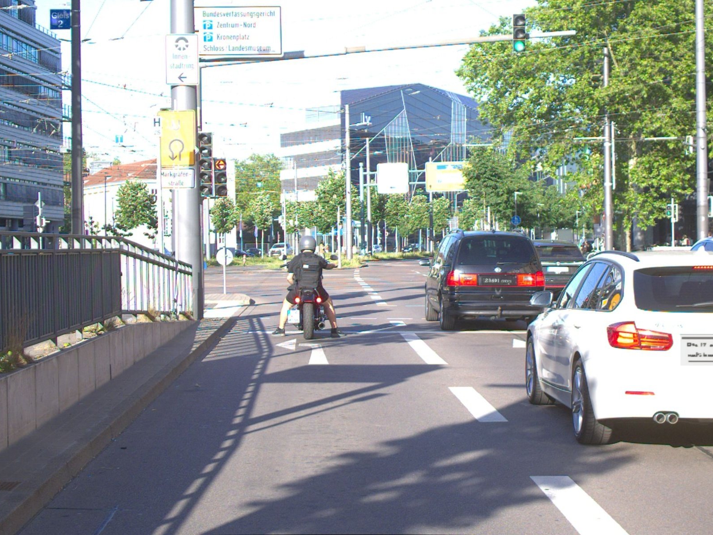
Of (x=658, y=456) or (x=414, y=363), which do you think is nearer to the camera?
(x=658, y=456)

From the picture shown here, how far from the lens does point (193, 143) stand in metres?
23.9

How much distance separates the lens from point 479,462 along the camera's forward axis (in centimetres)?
1077

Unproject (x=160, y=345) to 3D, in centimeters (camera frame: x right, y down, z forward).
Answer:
(-238, 94, 1851)

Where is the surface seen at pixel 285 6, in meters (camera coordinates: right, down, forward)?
(-1.50, -5.52, 32.55)

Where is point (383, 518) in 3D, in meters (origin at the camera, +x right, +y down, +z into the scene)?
(0.15, 1.39, 8.53)

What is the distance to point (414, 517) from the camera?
8.59 m

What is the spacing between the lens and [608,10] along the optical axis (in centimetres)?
7823

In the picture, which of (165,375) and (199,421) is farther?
(165,375)

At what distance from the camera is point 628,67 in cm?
7877

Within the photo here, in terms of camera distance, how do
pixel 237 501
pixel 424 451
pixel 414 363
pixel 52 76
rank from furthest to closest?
pixel 52 76, pixel 414 363, pixel 424 451, pixel 237 501

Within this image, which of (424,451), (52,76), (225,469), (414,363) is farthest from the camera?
(52,76)

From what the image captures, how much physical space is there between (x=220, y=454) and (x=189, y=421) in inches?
76.1

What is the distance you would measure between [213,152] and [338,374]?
32.4ft

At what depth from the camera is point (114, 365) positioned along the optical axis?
14.5 m

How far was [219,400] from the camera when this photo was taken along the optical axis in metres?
14.9

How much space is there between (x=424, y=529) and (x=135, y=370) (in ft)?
27.0

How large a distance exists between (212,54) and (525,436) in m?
16.3

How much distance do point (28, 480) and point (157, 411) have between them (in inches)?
186

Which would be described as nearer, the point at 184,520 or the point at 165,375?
the point at 184,520

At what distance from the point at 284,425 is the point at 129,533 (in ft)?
15.7

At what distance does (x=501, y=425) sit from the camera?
12.9 m

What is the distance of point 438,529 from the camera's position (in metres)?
8.22
